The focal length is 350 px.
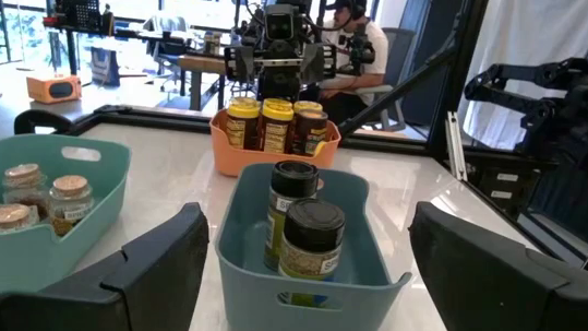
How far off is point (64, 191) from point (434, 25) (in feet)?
9.897

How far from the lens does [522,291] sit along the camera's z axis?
0.215ft

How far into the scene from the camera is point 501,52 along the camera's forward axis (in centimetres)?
258.3

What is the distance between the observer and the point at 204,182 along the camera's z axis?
0.527m

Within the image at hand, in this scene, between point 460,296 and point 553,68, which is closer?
point 460,296

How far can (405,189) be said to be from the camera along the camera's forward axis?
0.618m

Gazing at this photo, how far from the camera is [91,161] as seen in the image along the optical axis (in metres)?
0.403

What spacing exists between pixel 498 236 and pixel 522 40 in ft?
9.704

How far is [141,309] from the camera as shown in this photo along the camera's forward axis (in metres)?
0.064

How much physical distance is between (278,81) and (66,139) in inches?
12.65

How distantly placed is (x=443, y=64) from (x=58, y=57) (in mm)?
3958

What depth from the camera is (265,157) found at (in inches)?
21.35

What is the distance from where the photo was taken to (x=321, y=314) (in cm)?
26.5

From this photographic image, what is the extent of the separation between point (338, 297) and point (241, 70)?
1.296 ft

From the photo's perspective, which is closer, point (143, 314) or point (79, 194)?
point (143, 314)

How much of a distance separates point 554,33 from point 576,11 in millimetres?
149

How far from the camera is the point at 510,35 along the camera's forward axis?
2543 mm

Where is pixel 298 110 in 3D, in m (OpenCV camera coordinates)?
(0.006, -0.092, 0.595)

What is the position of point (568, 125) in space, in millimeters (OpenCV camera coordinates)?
(583, -86, 773)

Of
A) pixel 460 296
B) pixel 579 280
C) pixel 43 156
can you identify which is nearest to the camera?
pixel 579 280

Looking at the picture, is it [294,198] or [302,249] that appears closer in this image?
[302,249]

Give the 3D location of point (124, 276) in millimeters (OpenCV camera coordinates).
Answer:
(-30, 20, 62)

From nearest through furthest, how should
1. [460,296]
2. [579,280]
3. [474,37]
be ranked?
[579,280] < [460,296] < [474,37]
